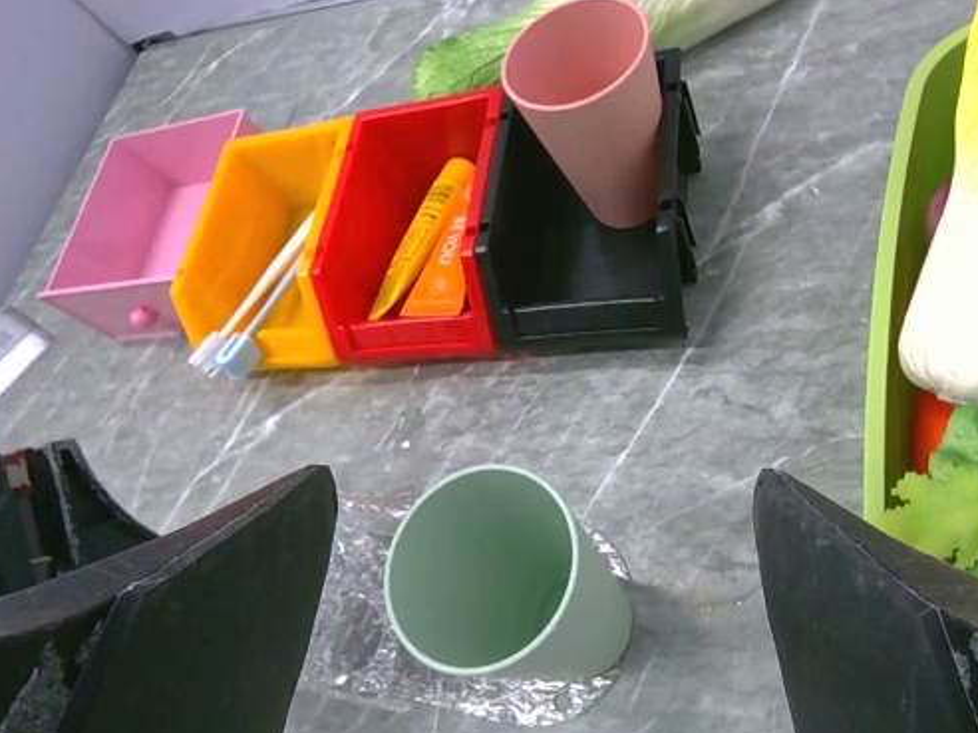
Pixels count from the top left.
Input: How wide must the gripper open to fit around the pink cup located at (581,78)? (Unit: cm) Leave out the unit.
Output: 7.6
Input: real length of the pink cup located at (581,78)? (Unit: cm) Leave out the unit.
Output: 13.9
Input: what is distance of the pink cup located at (581,78) to the camera
(Unit: cm) Leave out the unit.
Output: 48.1
Input: Estimate how far from the lens the green cup located at (501,588) is. (Unit: cm) Leave out the unit.
Output: 40.3
